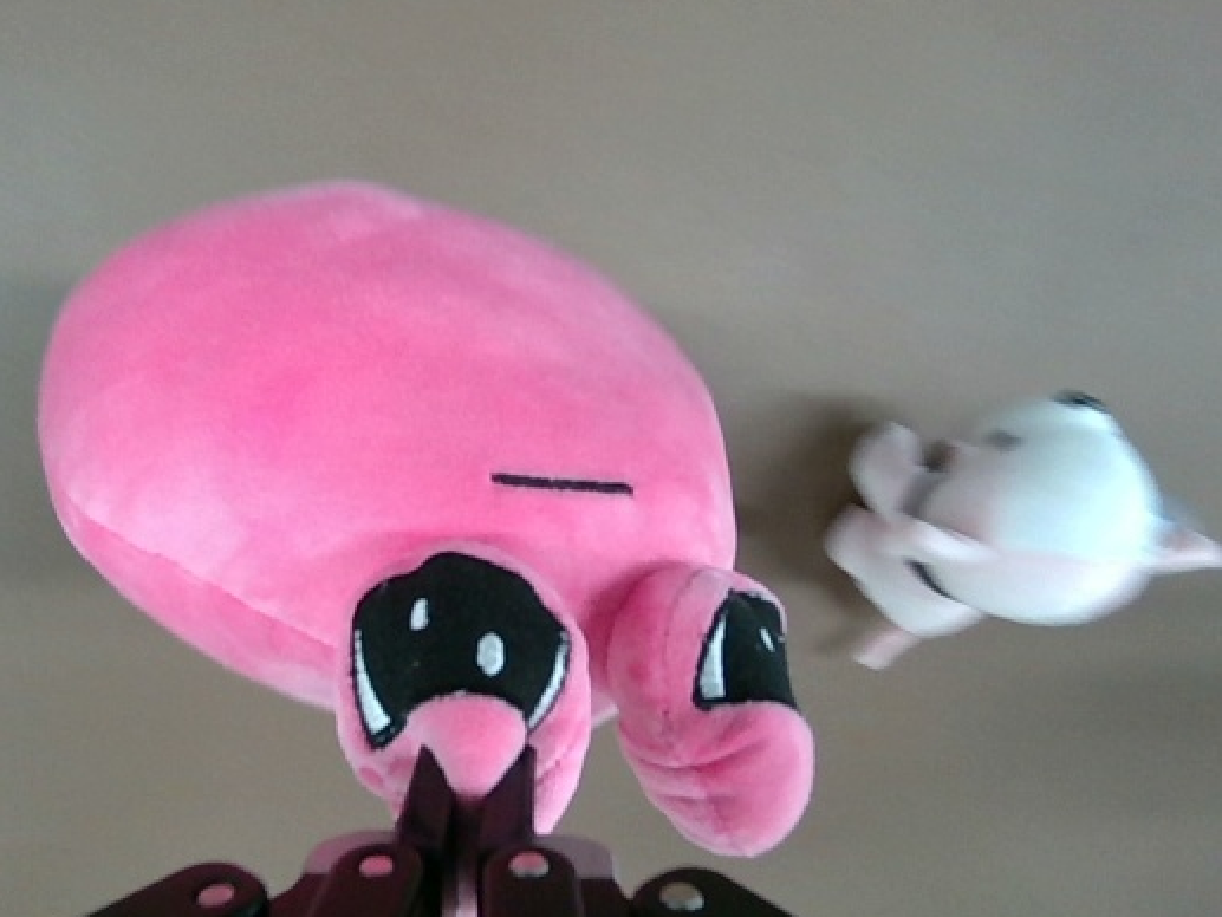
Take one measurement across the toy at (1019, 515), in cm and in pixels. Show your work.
Actual size ≈ 17.5 cm
Edges: (833, 557), (1154, 485)
Size in pixels = √((1154 − 833)² + (557 − 485)²) = 329 px
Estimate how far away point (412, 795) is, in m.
0.14
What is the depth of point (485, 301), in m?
0.21
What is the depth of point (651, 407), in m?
0.21
